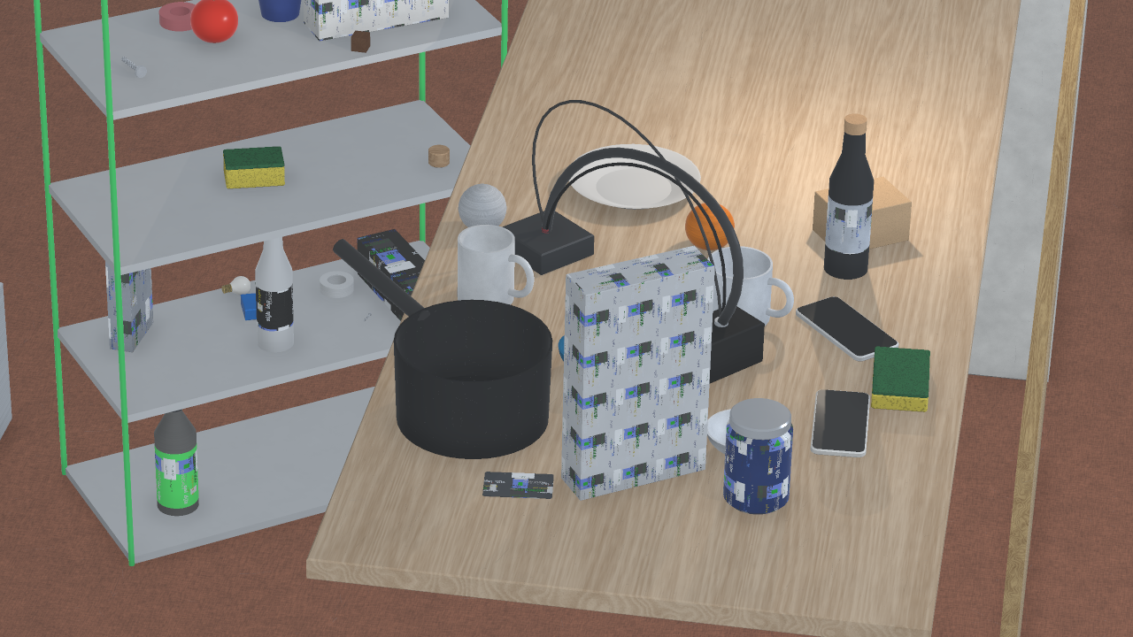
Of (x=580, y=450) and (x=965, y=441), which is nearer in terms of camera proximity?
(x=580, y=450)

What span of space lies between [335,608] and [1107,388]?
1498mm

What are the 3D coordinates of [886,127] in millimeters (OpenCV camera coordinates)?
(466, -278, 5460)

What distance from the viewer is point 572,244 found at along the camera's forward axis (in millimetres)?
5090

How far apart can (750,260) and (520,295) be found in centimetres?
30.9

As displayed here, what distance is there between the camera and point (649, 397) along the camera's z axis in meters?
4.581

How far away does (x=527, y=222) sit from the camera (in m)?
5.134

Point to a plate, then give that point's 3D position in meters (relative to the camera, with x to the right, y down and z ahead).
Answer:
(633,180), at (0.095, -0.195, 5.301)

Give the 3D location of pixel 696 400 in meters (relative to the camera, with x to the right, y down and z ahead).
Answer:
(0.160, 0.101, 4.616)

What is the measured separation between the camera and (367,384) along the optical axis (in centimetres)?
657.5

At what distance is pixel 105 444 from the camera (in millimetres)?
6394

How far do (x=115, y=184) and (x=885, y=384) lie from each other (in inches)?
57.42

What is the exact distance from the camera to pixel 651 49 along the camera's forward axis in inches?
222.76

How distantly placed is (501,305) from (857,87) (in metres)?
0.989

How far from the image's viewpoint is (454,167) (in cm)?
609.8

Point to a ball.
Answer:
(481, 205)

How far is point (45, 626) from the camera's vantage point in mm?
5941

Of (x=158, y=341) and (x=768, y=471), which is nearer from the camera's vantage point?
(x=768, y=471)

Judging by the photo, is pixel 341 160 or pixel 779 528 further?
pixel 341 160
